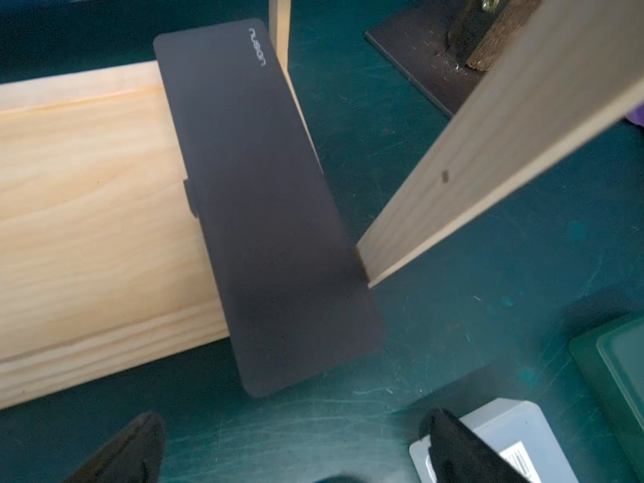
Input: depth from camera for the point at column 77, row 379
(in centimetres) No need to be exact.
Output: 12
Input: camera to the point at column 136, row 298 distance pls
(in centimetres) No need to be exact.
Output: 14
Input: I need to know if the point at column 95, row 464 is closer than 3.1 centimeters to the camera. (Y/N)
Output: N
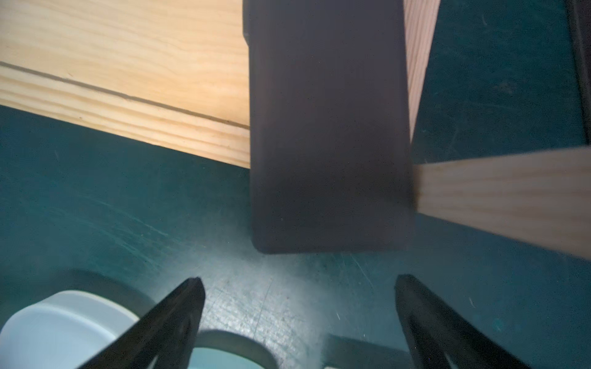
Input: depth from camera for the point at column 175, row 277
(in centimetres) No need to be exact.
Output: 13
Input: camera to the point at column 326, row 186 distance pls
(in centimetres) No need to be exact.
Output: 9
Input: I need to know if the point at column 382, row 115 is closer than 18 centimeters to the camera. (Y/N)
Output: Y
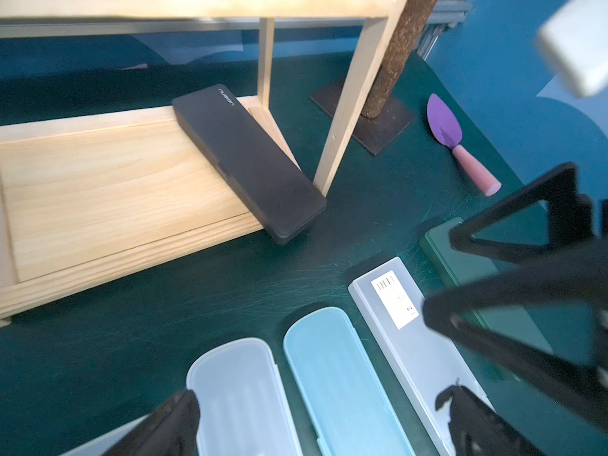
Input: depth from camera for the point at column 377, row 43
(in centimetres) No need to be exact.
Output: 17
Input: camera to the point at column 423, row 325 distance pls
(in centimetres) No need to be exact.
Output: 26
Input: I need to know if the point at column 268, row 266 is closer than 14 centimeters to the camera. (Y/N)
Output: N
